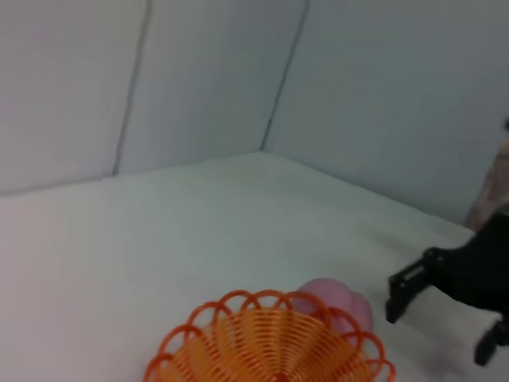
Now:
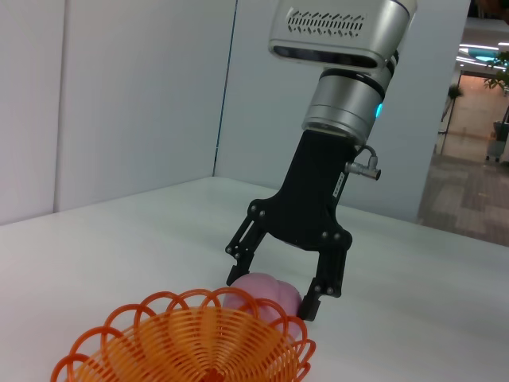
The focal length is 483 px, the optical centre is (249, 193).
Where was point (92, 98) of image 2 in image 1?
[165, 62]
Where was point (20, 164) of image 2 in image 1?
[91, 123]
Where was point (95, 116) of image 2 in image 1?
[164, 81]
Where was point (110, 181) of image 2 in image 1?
[168, 146]
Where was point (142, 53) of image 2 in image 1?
[217, 19]
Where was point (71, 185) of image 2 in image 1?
[133, 148]
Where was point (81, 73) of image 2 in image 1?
[158, 35]
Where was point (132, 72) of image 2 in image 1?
[205, 38]
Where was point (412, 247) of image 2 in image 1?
hidden
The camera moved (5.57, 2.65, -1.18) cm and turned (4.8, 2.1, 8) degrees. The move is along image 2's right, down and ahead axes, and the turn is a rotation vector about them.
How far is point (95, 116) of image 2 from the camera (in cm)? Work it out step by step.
Match in image 1: (164, 81)
Lens distortion: small
With the camera's turn undone = (164, 81) rotated by (-4.8, -2.1, -8) degrees = (135, 136)
Parallax in x = 135 − 95 = 40 px
Pixels from centre = 135 − 249 = -114 px
Depth = (focal length × move right − pixels from centre × move ahead) / parallax = (483 × 5.57 − (-114) × (-1.18)) / 40 = (2690.31 − 134.52) / 40 = 2555.79 / 40 = 63.9 cm
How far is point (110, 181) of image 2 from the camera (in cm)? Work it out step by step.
Match in image 1: (168, 146)
Lens distortion: small
With the camera's turn undone = (168, 146) rotated by (-4.8, -2.1, -8) degrees = (147, 199)
Parallax in x = 147 − 110 = 37 px
Pixels from centre = 147 − 249 = -102 px
Depth = (focal length × move right − pixels from centre × move ahead) / parallax = (483 × 5.57 − (-102) × (-1.18)) / 37 = (2690.31 − 120.36) / 37 = 2569.95 / 37 = 69.5 cm
